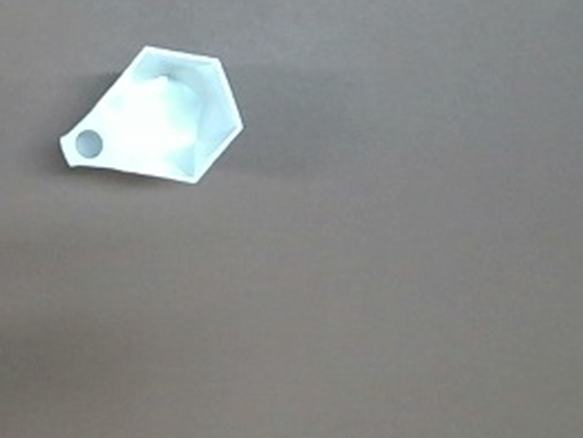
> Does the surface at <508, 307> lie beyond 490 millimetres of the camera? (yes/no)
yes
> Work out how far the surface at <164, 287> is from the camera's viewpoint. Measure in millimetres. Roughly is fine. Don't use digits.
six hundred twenty-five millimetres
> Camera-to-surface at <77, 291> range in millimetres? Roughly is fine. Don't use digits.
six hundred fifteen millimetres
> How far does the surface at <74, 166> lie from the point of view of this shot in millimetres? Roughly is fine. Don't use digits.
six hundred four millimetres
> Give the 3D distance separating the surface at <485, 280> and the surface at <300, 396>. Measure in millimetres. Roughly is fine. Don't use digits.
one hundred fifty-nine millimetres
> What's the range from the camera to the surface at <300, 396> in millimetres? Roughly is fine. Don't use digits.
six hundred fifty-two millimetres
